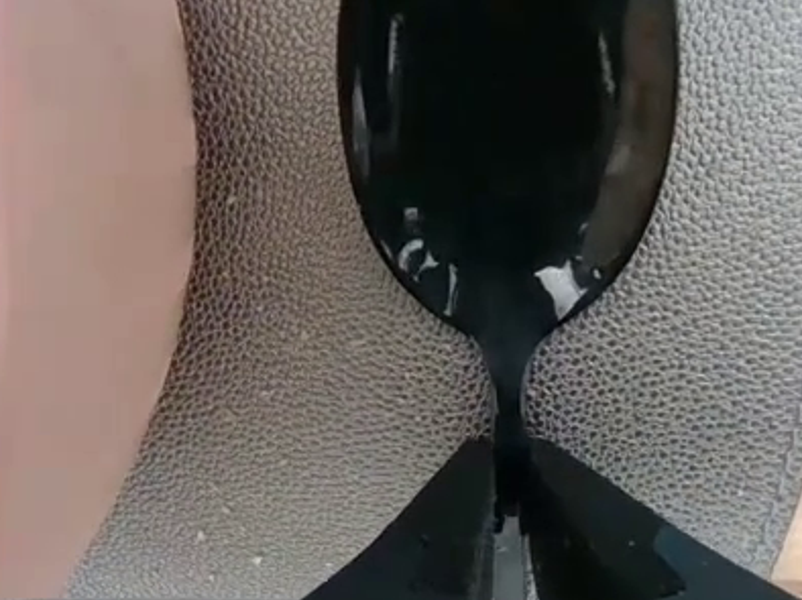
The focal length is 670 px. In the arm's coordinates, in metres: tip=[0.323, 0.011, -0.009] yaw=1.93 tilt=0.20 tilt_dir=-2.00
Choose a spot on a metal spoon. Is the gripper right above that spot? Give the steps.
Metal spoon: at (509, 145)
Going straight down, the gripper lands at: (521, 458)
Error right in the picture ≈ -0.003 m
Error up in the picture ≈ 0.050 m
Picture right, in the arm's axes = (cos(yaw), sin(yaw)) = (cos(1.93), sin(1.93)) = (-0.352, 0.936)
Picture up, in the arm's axes = (-sin(yaw), cos(yaw)) = (-0.936, -0.352)
Move = error right × picture right + error up × picture up = -0.003 × (-0.352, 0.936) + 0.050 × (-0.936, -0.352) = (-0.046, -0.020) m
New position = tip + move = (0.323, 0.011) + (-0.046, -0.020) = (0.277, -0.009) m
Distance to move = √((-0.046)² + (-0.020)²) = 0.050 m
Lined up (within 0.02 m)? 0.050 ≥ 0.02, so no
